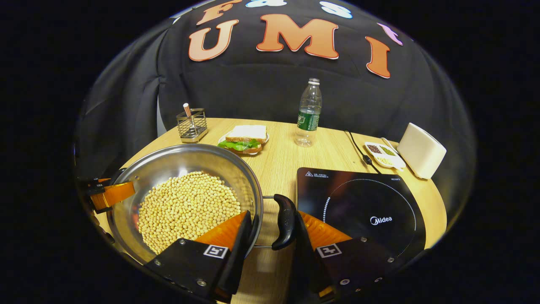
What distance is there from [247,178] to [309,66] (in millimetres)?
577

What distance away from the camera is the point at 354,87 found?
0.45 metres

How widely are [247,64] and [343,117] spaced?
51.2 cm

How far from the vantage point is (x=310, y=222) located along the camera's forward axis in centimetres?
11.4

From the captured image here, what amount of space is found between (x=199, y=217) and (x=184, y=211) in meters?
0.03

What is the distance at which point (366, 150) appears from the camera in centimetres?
40.1

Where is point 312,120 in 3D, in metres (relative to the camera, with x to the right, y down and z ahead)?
(0.118, -0.112, 0.356)

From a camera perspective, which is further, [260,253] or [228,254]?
[260,253]

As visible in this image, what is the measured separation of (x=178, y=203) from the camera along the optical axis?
184 mm

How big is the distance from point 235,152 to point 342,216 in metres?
0.29

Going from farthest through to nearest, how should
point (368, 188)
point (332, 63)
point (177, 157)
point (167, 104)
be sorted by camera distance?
point (167, 104)
point (332, 63)
point (177, 157)
point (368, 188)

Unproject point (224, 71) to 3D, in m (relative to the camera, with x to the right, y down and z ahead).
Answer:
(-0.209, -0.430, 0.466)

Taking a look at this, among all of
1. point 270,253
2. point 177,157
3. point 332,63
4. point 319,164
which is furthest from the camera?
point 332,63

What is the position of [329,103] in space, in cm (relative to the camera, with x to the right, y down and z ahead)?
(26.6, -26.7, 52.4)

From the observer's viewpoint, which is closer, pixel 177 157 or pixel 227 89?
pixel 177 157

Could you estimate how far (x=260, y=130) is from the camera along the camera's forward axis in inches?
15.61

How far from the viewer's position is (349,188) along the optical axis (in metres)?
0.20

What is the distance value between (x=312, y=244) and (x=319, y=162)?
0.29 metres

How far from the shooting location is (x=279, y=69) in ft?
1.55

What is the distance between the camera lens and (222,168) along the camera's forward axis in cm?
23.6

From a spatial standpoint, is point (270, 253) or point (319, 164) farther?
point (319, 164)

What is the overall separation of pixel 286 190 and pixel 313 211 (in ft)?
0.32

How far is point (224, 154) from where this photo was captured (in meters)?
0.23
